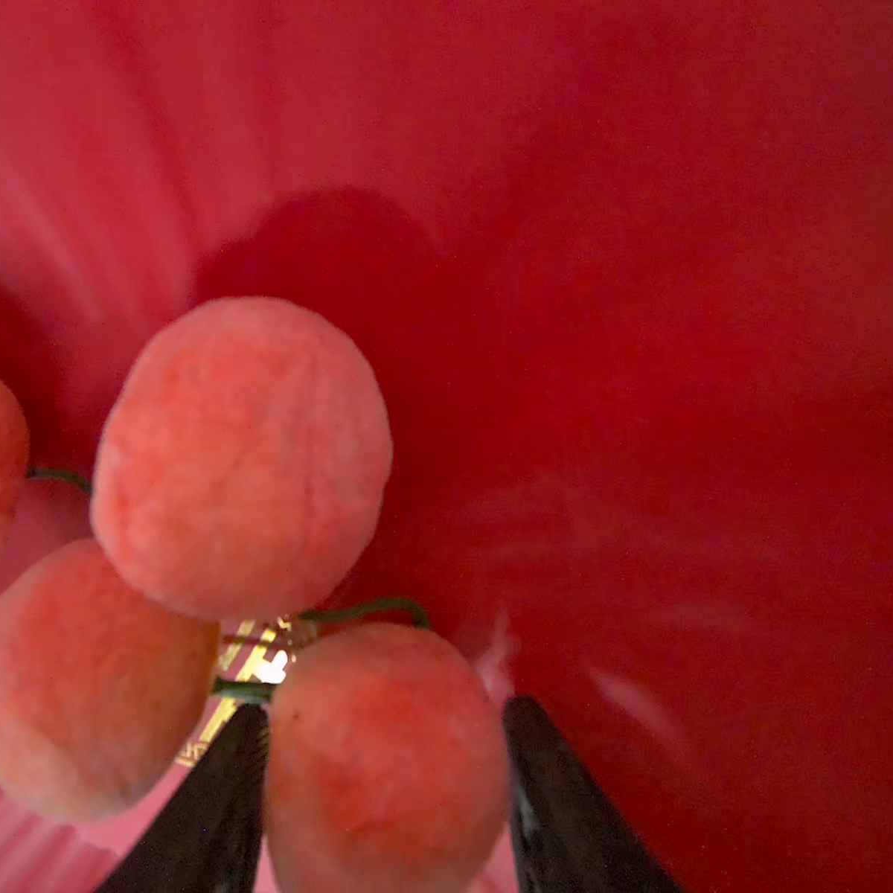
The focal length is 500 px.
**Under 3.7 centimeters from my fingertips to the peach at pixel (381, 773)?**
yes

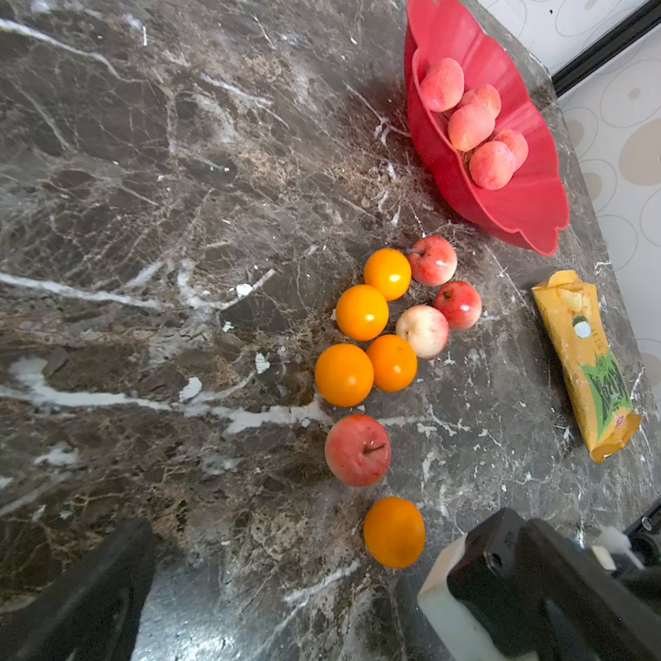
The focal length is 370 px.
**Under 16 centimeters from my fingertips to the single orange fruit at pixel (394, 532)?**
yes

